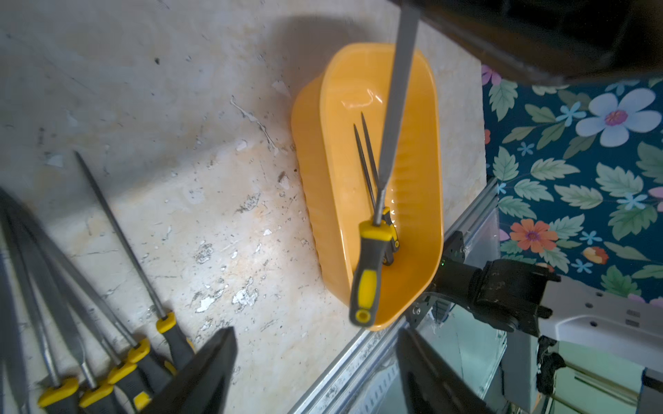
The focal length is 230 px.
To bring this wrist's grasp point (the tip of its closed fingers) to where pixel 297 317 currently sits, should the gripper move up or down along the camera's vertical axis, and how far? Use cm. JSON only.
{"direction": "down", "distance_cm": 6.2}

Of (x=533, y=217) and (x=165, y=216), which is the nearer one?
(x=165, y=216)

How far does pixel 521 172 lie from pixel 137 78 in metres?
0.69

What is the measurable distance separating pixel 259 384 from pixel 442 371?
0.731 ft

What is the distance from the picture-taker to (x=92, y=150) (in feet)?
0.47

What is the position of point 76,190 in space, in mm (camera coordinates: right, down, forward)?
(-151, -10, 142)

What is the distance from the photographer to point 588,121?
16.60 inches

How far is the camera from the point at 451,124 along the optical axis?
1.368 feet

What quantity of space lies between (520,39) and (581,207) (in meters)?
0.65

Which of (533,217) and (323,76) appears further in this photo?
(533,217)

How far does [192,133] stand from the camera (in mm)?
176

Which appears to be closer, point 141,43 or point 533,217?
point 141,43

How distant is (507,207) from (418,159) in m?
0.47

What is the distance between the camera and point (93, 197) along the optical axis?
14.7 centimetres

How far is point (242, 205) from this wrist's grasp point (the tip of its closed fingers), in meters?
0.14

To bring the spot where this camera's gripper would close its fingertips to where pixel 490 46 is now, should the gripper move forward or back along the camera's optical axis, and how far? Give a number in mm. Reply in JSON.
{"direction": "back", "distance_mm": 34}

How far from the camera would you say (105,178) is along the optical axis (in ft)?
0.49

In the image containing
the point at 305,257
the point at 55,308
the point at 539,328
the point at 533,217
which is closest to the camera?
the point at 55,308

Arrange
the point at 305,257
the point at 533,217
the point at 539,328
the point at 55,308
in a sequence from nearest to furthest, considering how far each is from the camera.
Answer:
the point at 55,308 → the point at 305,257 → the point at 539,328 → the point at 533,217

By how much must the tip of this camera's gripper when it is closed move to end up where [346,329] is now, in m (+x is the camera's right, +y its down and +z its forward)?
(0.032, 0.100, 0.208)

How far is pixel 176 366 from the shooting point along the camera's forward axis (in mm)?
172

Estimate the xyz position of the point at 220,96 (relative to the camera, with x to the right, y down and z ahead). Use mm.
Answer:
(-81, -83, 185)

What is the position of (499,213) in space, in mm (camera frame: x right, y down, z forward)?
(464, 13, 604)

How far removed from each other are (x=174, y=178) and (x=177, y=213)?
2.5 cm

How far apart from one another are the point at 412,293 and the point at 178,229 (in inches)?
9.79

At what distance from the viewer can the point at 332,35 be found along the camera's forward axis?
0.794 ft

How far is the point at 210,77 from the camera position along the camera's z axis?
179 mm
